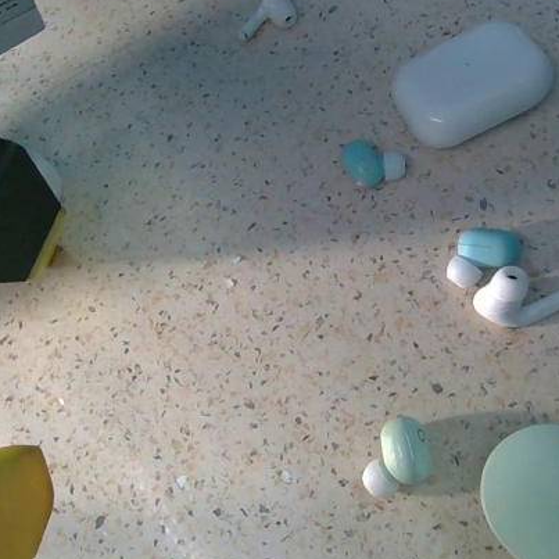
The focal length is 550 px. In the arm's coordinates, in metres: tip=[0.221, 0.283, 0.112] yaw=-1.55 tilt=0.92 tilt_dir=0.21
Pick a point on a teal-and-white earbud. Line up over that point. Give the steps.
Teal-and-white earbud: at (484, 251)
Where the gripper would land: (391, 497)
Gap right in the image ≈ 0.041 m
Gap up in the image ≈ 0.079 m
Image right, in the arm's axes = (cos(yaw), sin(yaw)) = (cos(-1.55), sin(-1.55)) = (0.021, -1.000)
Image up, in the arm's axes = (-sin(yaw), cos(yaw)) = (1.000, 0.021)
Move = gap right · image right + gap up · image up = 0.041 · (0.021, -1.000) + 0.079 · (1.000, 0.021) = (0.080, -0.039) m
Goal = tip + move = (0.221, 0.283) + (0.080, -0.039) = (0.301, 0.244) m
Distance to move = √(0.080² + (-0.039)²) = 0.089 m
Lined up before the move (within 0.02 m)? 0.089 ≥ 0.02, so no
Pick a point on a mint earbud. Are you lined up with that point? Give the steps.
Mint earbud: at (401, 450)
Where the gripper would land: (391, 497)
Gap right in the image ≈ 0.006 m
Gap up in the image ≈ 0.013 m
Image right, in the arm's axes = (cos(yaw), sin(yaw)) = (cos(-1.55), sin(-1.55)) = (0.021, -1.000)
Image up, in the arm's axes = (-sin(yaw), cos(yaw)) = (1.000, 0.021)
Move = gap right · image right + gap up · image up = 0.006 · (0.021, -1.000) + 0.013 · (1.000, 0.021) = (0.013, -0.006) m
Goal = tip + move = (0.221, 0.283) + (0.013, -0.006) = (0.234, 0.277) m
Distance to move = √(0.013² + (-0.006)²) = 0.014 m
Lined up (within 0.02 m)? 0.014 < 0.02, so yes
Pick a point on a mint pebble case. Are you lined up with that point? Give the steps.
Mint pebble case: at (537, 509)
Where the gripper would land: (391, 497)
Gap right in the image ≈ 0.043 m
Gap up in the image ≈ -0.005 m
Image right, in the arm's axes = (cos(yaw), sin(yaw)) = (cos(-1.55), sin(-1.55)) = (0.021, -1.000)
Image up, in the arm's axes = (-sin(yaw), cos(yaw)) = (1.000, 0.021)
Move = gap right · image right + gap up · image up = 0.043 · (0.021, -1.000) + (-0.005) · (1.000, 0.021) = (-0.004, -0.043) m
Goal = tip + move = (0.221, 0.283) + (-0.004, -0.043) = (0.217, 0.240) m
Distance to move = √((-0.004)² + (-0.043)²) = 0.043 m
Lined up (within 0.02 m)? 0.043 ≥ 0.02, so no
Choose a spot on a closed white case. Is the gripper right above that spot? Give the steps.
Closed white case: at (475, 82)
Where the gripper would land: (391, 497)
Gap right in the image ≈ 0.046 m
Gap up in the image ≈ 0.148 m
Image right, in the arm's axes = (cos(yaw), sin(yaw)) = (cos(-1.55), sin(-1.55)) = (0.021, -1.000)
Image up, in the arm's axes = (-sin(yaw), cos(yaw)) = (1.000, 0.021)
Move = gap right · image right + gap up · image up = 0.046 · (0.021, -1.000) + 0.148 · (1.000, 0.021) = (0.149, -0.043) m
Goal = tip + move = (0.221, 0.283) + (0.149, -0.043) = (0.370, 0.240) m
Distance to move = √(0.149² + (-0.043)²) = 0.155 m
Lined up (within 0.02 m)? 0.155 ≥ 0.02, so no
